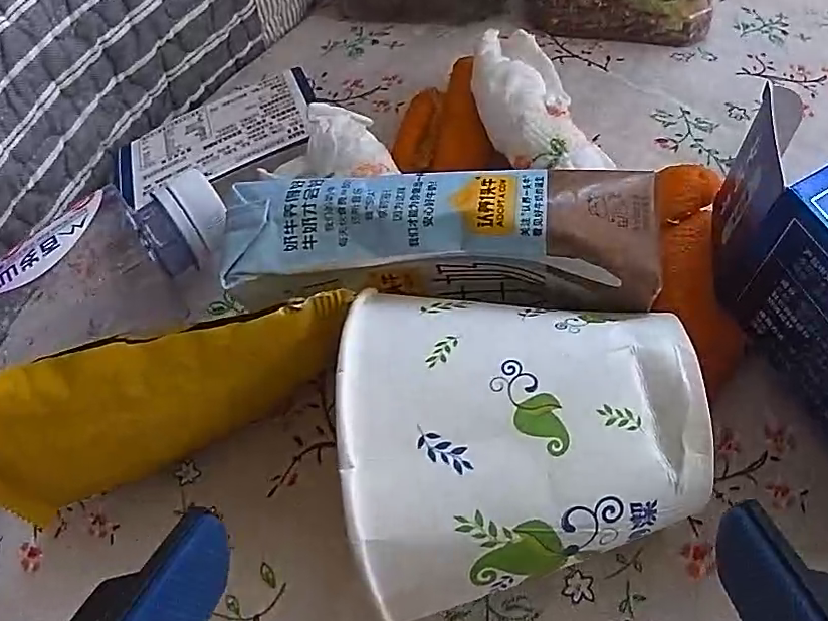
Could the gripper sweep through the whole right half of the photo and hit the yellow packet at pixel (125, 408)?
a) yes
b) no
b)
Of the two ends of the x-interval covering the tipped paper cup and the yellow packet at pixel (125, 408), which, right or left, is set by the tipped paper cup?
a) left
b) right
b)
